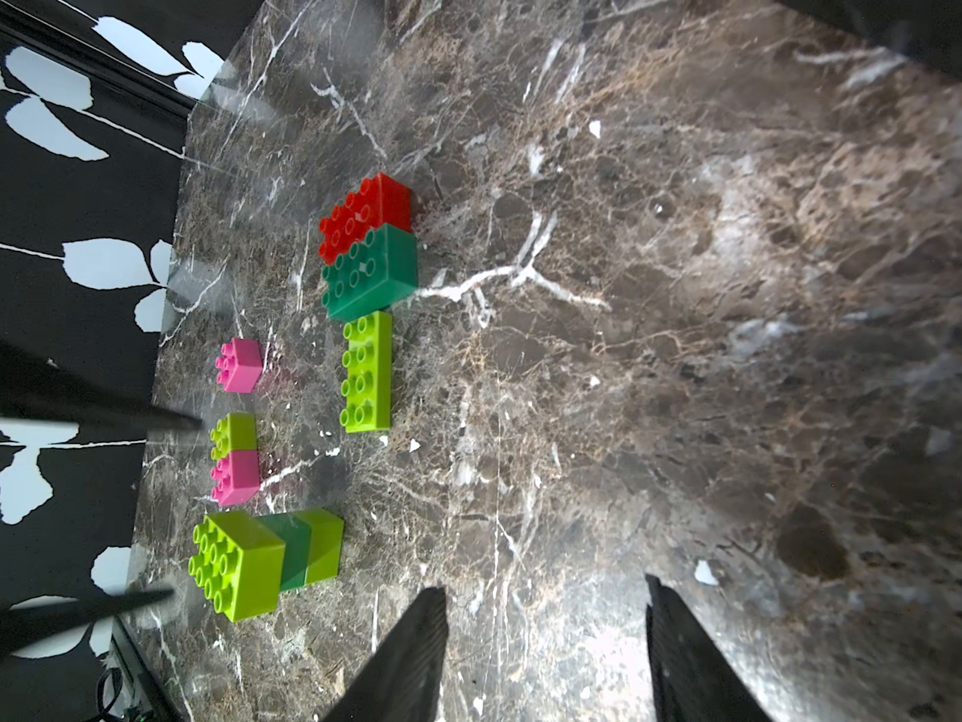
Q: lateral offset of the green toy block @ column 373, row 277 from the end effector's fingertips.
9cm to the left to line up with the green toy block @ column 373, row 277.
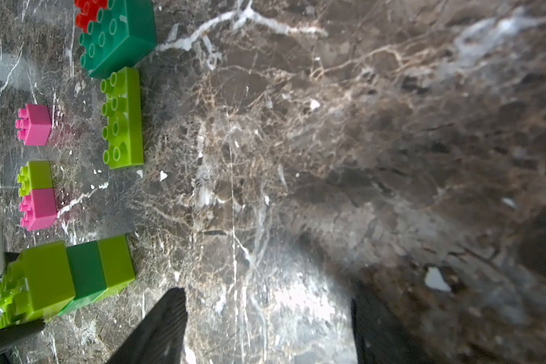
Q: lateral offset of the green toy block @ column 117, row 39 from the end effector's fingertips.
10cm to the left to line up with the green toy block @ column 117, row 39.
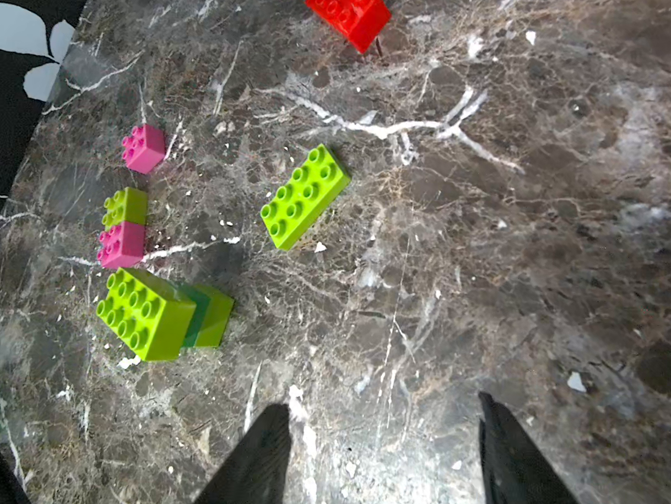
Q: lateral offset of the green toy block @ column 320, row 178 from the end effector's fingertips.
4cm to the left to line up with the green toy block @ column 320, row 178.
